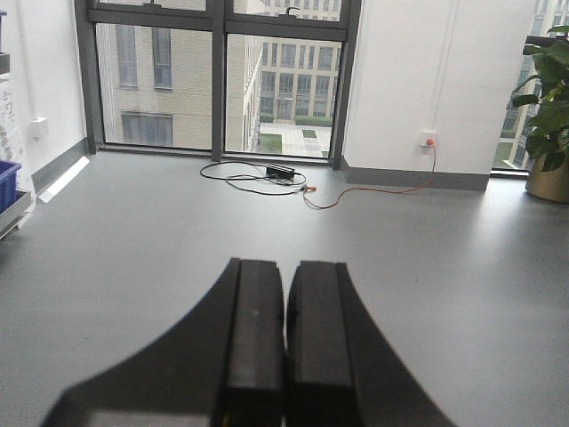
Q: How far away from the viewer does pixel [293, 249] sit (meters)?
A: 1.997 meters
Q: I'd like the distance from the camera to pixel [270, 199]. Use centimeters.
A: 251.9 centimeters
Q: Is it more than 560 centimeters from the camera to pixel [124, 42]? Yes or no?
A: no
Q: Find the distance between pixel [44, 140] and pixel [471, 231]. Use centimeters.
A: 231.4 centimeters
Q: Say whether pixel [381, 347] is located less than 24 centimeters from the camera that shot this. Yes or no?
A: yes
